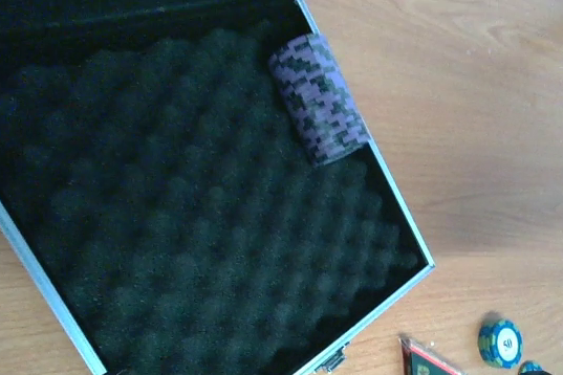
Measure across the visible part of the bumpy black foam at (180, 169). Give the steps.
True span ≈ 19.3 cm
Endpoints: (106, 51), (303, 362)
Apparent span = √((303 - 106)² + (362 - 51)²) = 368 px
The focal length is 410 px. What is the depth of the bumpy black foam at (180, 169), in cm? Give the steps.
Depth = focal length · true span / apparent span = 410 · 19.3 / 368 = 21.5 cm
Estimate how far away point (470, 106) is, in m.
0.386
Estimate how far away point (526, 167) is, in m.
0.419
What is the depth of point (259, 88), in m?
0.249
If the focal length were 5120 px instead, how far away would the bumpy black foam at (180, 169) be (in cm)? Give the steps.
Depth = focal length · true span / apparent span = 5120 · 19.3 / 368 = 268.5 cm
